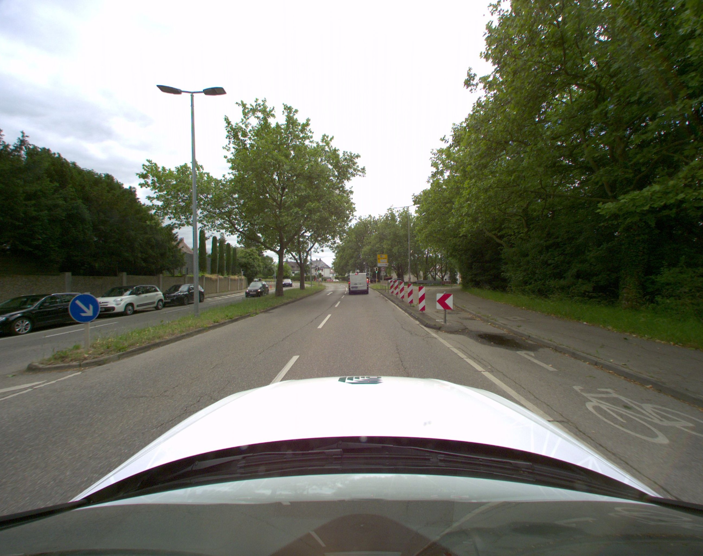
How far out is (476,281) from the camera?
77.2ft

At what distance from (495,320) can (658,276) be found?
13.6 ft

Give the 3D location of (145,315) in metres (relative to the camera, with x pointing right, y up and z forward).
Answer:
(-11.18, -2.04, 13.92)

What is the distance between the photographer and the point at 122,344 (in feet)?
18.9

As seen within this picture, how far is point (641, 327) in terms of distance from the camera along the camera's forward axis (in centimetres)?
608

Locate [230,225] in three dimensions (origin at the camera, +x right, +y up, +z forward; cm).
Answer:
(-991, 397, 2062)

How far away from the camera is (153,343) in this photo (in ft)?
20.8

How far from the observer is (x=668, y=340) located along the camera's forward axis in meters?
5.36

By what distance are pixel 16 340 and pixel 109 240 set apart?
15144 mm

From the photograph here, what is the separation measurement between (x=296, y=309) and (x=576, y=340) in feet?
36.5

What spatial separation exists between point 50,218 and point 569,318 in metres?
22.7

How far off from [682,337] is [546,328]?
7.76 ft

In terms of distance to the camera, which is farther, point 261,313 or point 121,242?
point 121,242

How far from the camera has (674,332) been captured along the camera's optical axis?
5.20 meters

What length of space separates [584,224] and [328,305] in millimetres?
12353

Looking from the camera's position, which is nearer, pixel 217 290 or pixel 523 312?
pixel 523 312

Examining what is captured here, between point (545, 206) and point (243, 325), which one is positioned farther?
point (545, 206)

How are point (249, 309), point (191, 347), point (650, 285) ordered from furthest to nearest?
point (249, 309)
point (650, 285)
point (191, 347)

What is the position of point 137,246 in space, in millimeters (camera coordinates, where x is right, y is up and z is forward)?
(-16128, 2193, 19376)

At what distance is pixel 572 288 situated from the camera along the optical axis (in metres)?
10.8

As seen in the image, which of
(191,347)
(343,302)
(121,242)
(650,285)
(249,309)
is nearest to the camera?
(191,347)

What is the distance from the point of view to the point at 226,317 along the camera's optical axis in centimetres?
980

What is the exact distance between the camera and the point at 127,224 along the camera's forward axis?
17415 mm
